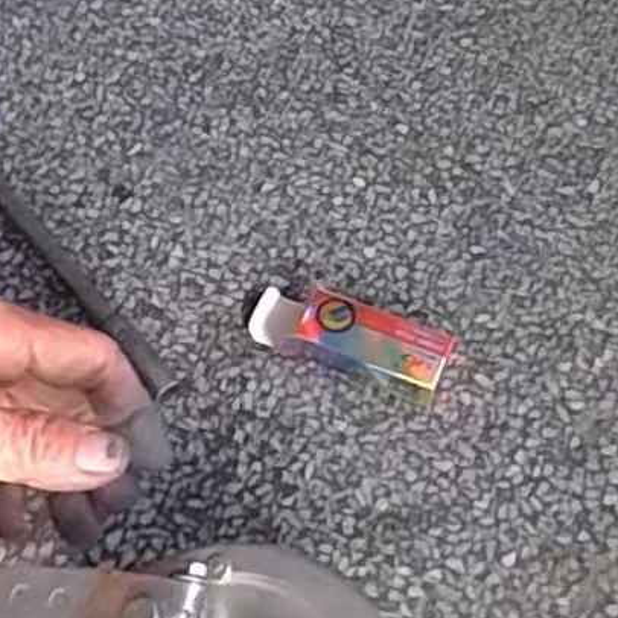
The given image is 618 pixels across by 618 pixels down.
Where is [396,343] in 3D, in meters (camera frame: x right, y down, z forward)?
(0.036, 0.014, 0.383)

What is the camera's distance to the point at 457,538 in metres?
0.37

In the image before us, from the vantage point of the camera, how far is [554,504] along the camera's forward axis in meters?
0.37

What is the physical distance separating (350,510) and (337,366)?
62 millimetres

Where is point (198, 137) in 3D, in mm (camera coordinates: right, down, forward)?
(-55, -86, 466)

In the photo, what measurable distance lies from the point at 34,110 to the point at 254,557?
0.27m

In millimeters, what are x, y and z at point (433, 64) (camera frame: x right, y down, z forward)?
(67, -132, 493)

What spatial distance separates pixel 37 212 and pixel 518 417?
23.9 centimetres

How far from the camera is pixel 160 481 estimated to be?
0.38m

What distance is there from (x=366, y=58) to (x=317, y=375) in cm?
19.0

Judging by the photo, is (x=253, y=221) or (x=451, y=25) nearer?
(x=253, y=221)

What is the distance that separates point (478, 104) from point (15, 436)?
30.5 cm

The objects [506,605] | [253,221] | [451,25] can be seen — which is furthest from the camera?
[451,25]

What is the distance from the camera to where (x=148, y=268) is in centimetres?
42.8

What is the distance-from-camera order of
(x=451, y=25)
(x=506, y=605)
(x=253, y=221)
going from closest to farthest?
(x=506, y=605)
(x=253, y=221)
(x=451, y=25)

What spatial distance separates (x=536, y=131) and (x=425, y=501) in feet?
0.68

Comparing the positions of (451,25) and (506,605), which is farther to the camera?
(451,25)

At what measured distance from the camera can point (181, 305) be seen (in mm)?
417

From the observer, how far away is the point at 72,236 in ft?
1.43

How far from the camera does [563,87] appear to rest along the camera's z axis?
0.49 m

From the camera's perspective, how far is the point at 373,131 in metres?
0.47

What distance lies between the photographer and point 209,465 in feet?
1.25
